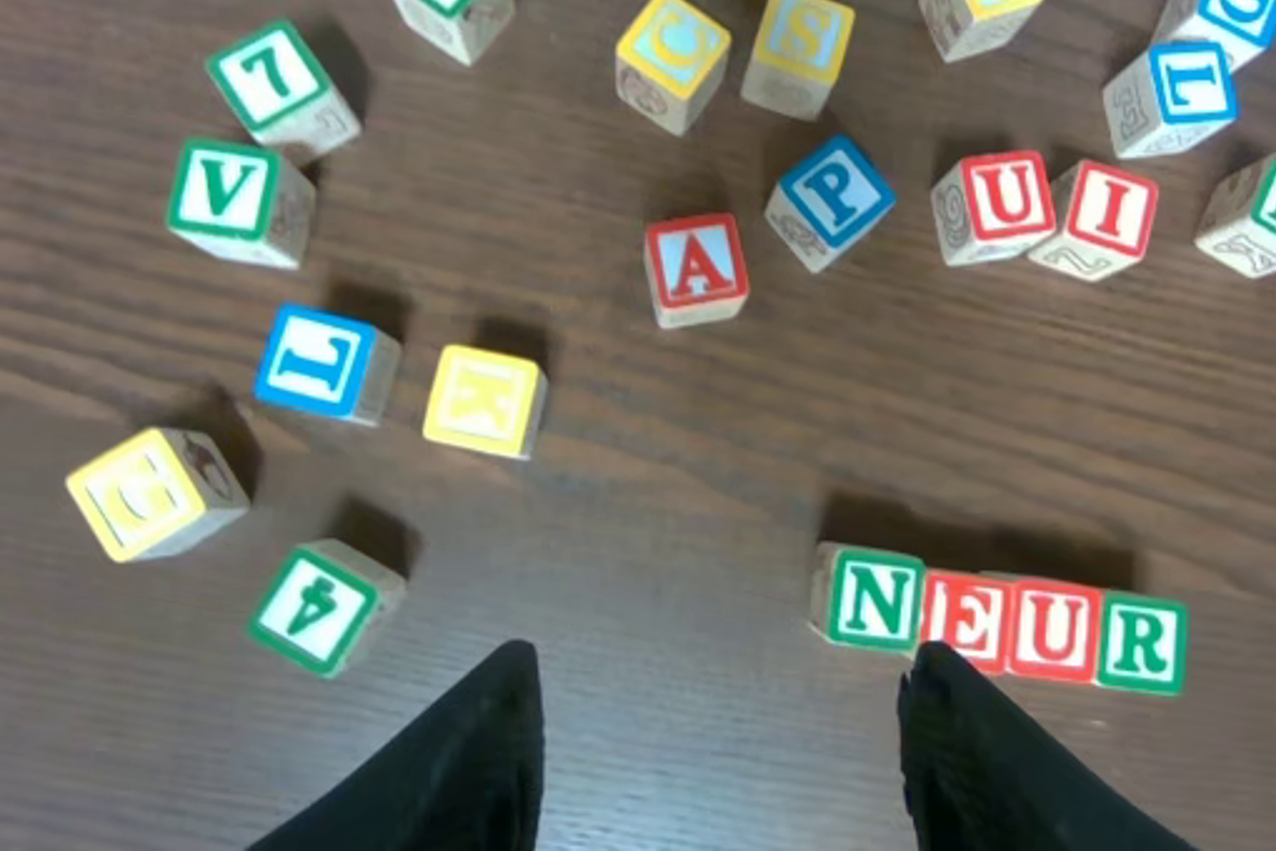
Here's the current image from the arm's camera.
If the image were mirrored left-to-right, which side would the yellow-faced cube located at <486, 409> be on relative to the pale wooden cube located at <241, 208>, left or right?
left
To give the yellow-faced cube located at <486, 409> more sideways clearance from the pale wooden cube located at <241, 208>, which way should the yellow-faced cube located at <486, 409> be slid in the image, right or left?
right
